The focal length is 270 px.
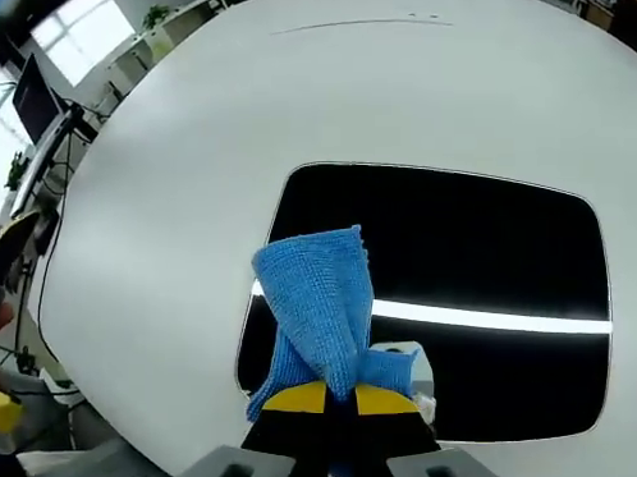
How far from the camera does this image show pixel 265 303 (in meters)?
0.158

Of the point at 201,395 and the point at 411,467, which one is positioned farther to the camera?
the point at 201,395

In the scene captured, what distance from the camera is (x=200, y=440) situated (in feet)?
0.433

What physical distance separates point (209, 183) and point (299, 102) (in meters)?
0.117

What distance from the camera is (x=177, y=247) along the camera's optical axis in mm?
204

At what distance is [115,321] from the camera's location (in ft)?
0.641

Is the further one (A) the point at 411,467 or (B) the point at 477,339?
(B) the point at 477,339

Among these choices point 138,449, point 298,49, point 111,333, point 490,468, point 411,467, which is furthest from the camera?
point 298,49

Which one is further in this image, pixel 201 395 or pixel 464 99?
pixel 464 99

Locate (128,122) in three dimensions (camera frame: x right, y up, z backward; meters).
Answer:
(-0.384, 0.248, -0.412)

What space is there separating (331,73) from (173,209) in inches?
8.51

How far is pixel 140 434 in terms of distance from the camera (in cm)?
14.2

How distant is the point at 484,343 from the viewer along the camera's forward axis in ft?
0.374

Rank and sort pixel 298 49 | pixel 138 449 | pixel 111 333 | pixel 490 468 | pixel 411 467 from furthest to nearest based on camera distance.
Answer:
pixel 298 49, pixel 111 333, pixel 138 449, pixel 490 468, pixel 411 467

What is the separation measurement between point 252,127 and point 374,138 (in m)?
0.121

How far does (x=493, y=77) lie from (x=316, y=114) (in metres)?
0.199

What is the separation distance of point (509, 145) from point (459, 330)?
0.505ft

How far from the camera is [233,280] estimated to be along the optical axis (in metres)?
0.175

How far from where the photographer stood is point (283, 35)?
36.2 cm

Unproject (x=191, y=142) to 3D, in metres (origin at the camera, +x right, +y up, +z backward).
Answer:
(-0.143, 0.112, -0.269)

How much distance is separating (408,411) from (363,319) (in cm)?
4.9

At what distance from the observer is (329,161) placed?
0.193m

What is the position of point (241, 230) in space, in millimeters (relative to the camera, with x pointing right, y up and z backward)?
(-56, 6, -191)
